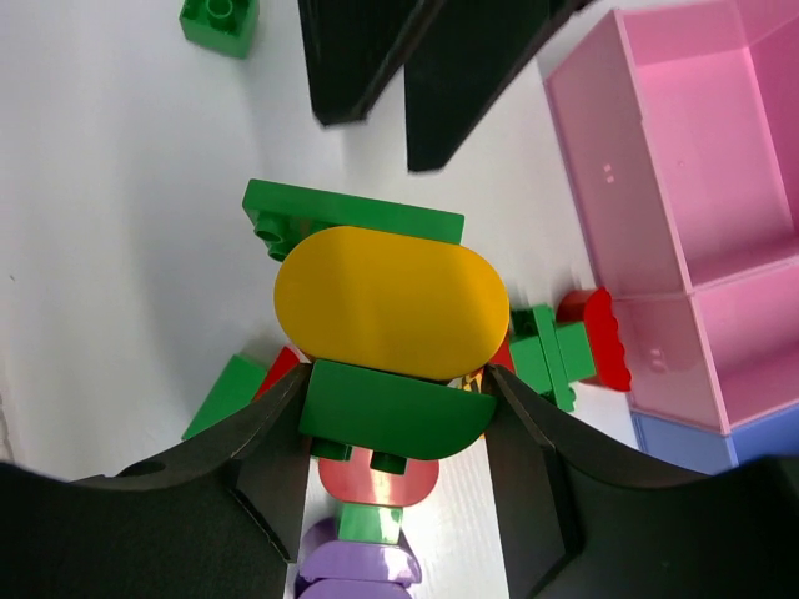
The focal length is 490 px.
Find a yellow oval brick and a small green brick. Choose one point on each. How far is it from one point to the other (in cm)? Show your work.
Yellow oval brick: pixel (401, 305), depth: about 12.5 cm
Small green brick: pixel (362, 523), depth: about 24.9 cm
Gap across the image: about 11.3 cm
Depth gap = 24.9 - 12.5 = 12.4 cm
Distance = sqrt(gap across the image^2 + depth gap^2) = sqrt(11.3^2 + 12.4^2) = 16.8 cm
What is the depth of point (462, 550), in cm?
29.1
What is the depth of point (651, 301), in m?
0.272
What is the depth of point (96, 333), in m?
0.253
